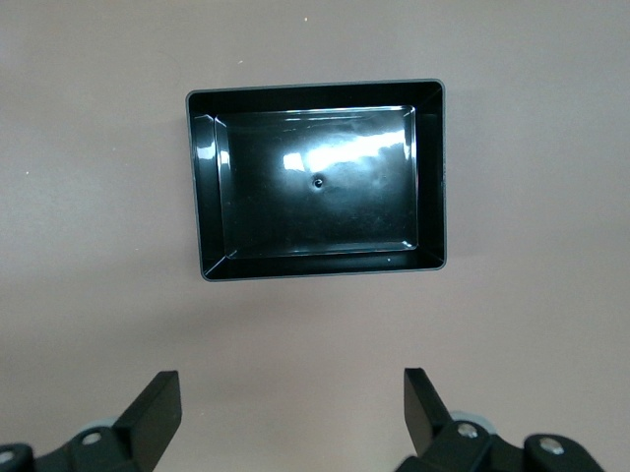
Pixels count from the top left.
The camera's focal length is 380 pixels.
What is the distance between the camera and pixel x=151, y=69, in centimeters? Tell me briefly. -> The camera is separated from pixel x=151, y=69 by 55.9 cm.
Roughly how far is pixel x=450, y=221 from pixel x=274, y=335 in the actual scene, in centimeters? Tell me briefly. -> The estimated distance from pixel x=274, y=335 to pixel x=450, y=221 is 33.2 cm.
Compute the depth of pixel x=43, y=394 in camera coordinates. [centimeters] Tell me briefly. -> The camera sees pixel x=43, y=394 at a depth of 62.4 cm.
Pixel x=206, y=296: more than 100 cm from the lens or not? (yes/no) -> No
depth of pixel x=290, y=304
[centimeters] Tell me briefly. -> Looking through the camera, pixel x=290, y=304 is about 60.8 cm away.
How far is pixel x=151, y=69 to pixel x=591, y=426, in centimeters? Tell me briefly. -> The Euclidean distance from pixel x=151, y=69 to pixel x=591, y=426 measures 90.8 cm.
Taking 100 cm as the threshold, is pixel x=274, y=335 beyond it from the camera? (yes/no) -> No
